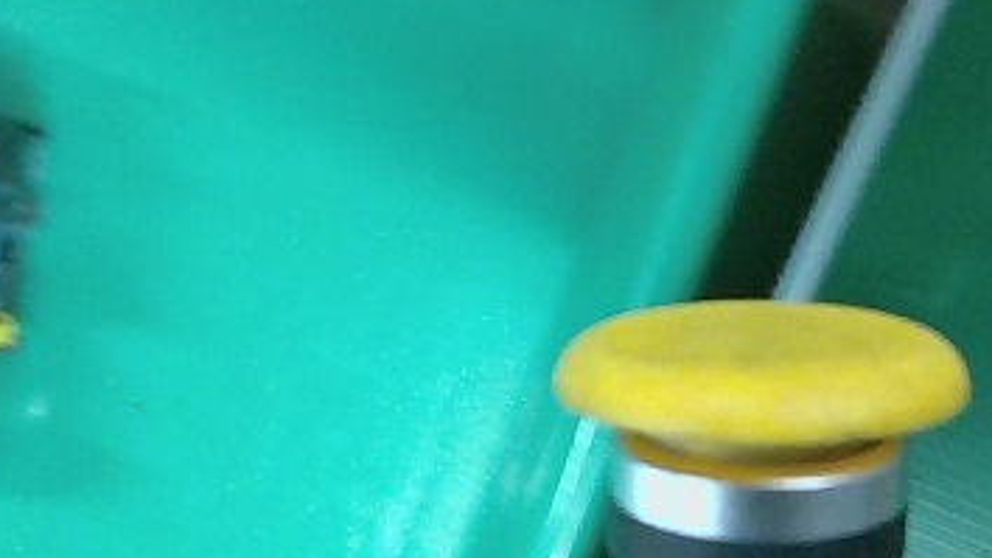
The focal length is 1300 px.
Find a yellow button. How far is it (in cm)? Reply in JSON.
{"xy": [741, 379], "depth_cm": 12.0}
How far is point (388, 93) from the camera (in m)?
0.233
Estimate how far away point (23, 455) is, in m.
0.255
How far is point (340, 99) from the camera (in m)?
0.233
